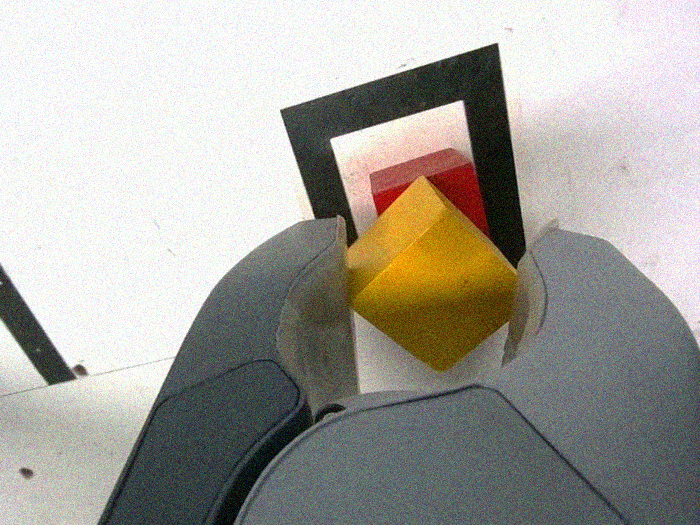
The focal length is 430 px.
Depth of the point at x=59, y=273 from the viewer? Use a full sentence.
The distance from the camera to the point at x=59, y=273 is 22.6 centimeters.

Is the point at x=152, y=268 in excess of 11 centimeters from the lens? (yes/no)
yes

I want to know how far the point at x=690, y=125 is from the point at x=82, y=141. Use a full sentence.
Taking depth into account, the point at x=690, y=125 and the point at x=82, y=141 are 27.7 centimeters apart.

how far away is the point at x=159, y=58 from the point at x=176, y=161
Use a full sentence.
A string stretched from the point at x=176, y=161 to the point at x=159, y=58 would measure 4.4 centimeters.

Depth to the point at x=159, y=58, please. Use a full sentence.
In this image, the depth of the point at x=159, y=58 is roughly 18.4 centimeters.

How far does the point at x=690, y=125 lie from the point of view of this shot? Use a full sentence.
Along the camera's viewing axis, the point at x=690, y=125 is 18.8 centimeters out.

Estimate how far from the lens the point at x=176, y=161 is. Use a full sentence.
The z-distance from the camera to the point at x=176, y=161 is 20.1 centimeters.

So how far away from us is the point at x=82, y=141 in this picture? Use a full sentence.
Judging by eye, the point at x=82, y=141 is 19.8 centimeters from the camera.

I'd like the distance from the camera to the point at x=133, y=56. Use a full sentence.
The estimated depth of the point at x=133, y=56 from the camera is 18.3 centimeters.

